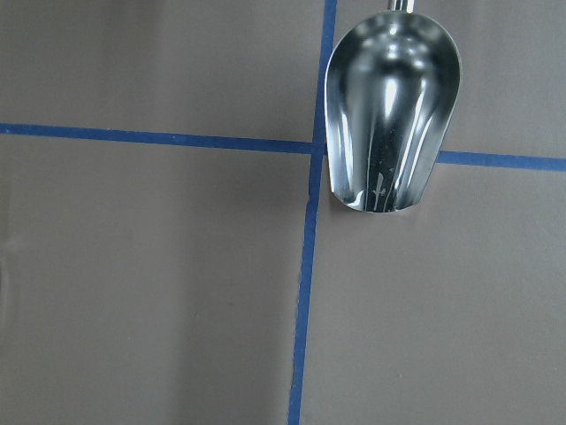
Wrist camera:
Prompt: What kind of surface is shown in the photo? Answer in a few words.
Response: A flat grey surface

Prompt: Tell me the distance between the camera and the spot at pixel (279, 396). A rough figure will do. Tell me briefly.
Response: Roughly 349 millimetres.

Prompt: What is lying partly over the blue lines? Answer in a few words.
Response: A metal scoop

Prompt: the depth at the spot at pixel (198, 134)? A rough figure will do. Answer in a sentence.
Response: Its depth is about 359 millimetres.

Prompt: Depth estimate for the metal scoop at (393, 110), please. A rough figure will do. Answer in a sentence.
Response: Its depth is about 307 millimetres.

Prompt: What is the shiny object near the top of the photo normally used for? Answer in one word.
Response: Scooping

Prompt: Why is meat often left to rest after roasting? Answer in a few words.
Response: To keep its juices in

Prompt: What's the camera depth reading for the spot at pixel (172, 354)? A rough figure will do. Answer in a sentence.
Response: That's 360 millimetres.

